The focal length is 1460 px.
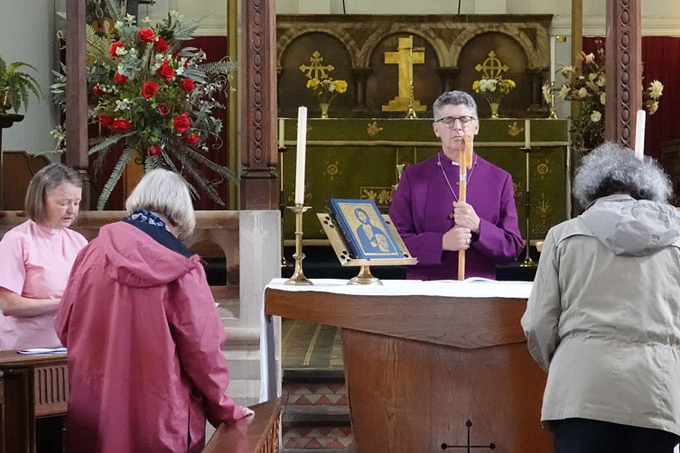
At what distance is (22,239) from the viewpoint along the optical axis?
194 inches

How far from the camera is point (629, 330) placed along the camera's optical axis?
364 cm

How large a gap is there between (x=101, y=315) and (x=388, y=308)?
1.06 metres

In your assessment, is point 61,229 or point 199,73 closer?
point 61,229

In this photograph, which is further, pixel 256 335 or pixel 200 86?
pixel 200 86

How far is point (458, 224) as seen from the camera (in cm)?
484

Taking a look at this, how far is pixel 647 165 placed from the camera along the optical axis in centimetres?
383

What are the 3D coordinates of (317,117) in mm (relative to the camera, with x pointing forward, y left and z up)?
(11996, 182, 892)

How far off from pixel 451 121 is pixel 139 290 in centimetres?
142

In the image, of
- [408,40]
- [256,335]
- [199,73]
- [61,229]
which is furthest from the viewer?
[408,40]

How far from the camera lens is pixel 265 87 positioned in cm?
672

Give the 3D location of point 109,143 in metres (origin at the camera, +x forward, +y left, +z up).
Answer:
(7.82, 1.22, 0.44)

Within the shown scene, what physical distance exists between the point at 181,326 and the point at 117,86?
4.15m

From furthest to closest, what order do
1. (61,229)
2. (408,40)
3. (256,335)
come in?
1. (408,40)
2. (256,335)
3. (61,229)

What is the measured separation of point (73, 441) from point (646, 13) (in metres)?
11.5

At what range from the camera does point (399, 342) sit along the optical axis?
15.5ft

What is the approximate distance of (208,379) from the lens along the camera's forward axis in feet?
13.1

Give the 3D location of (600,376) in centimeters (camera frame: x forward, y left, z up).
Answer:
(362, -66, -38)

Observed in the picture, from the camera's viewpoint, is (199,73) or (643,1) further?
(643,1)

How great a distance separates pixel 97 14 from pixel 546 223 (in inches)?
183

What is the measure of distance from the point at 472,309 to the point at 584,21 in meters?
10.1

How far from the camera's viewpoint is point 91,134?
43.1 ft

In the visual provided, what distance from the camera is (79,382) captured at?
13.1 feet
